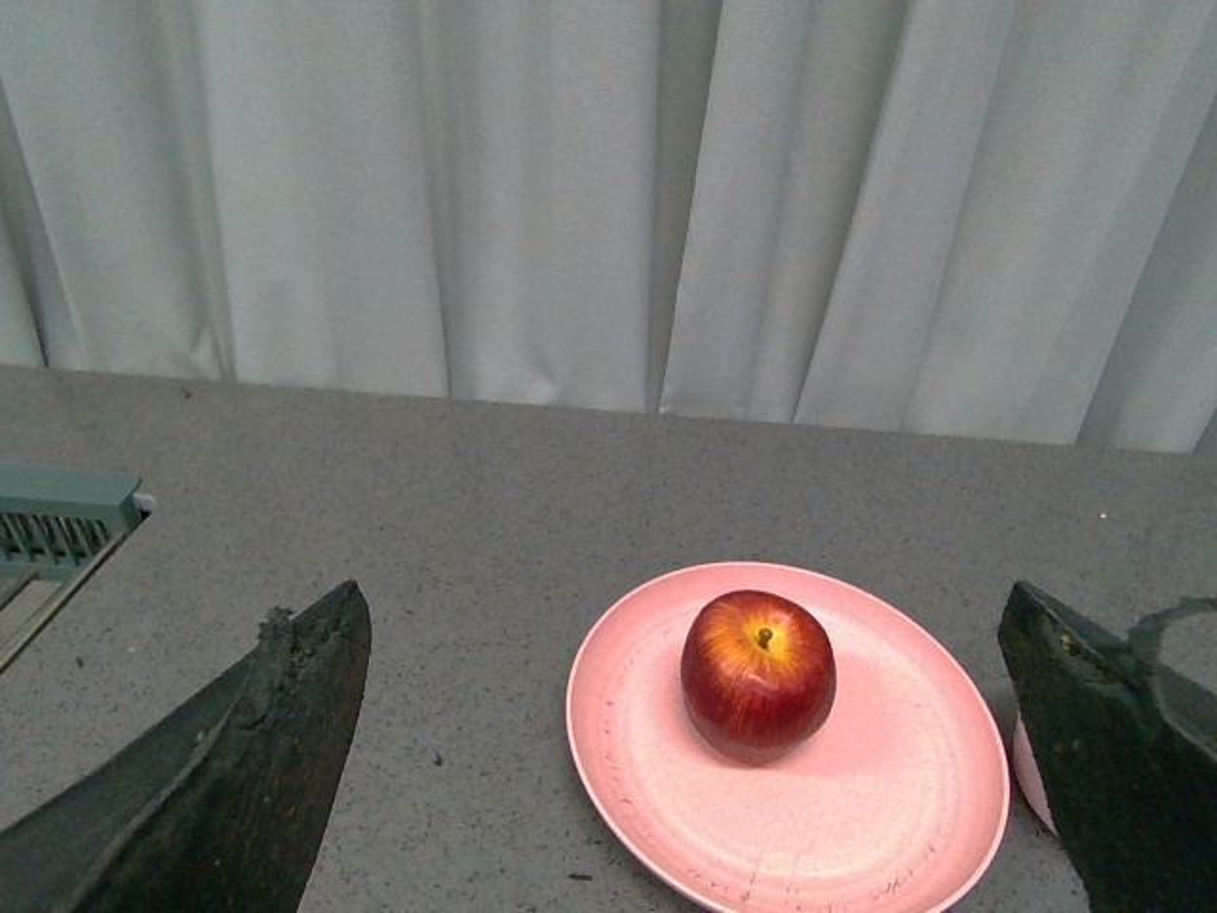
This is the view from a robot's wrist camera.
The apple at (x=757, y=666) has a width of 0.075 m.
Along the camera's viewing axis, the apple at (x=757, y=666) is 0.364 m out.
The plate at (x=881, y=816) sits 0.373 m from the camera.
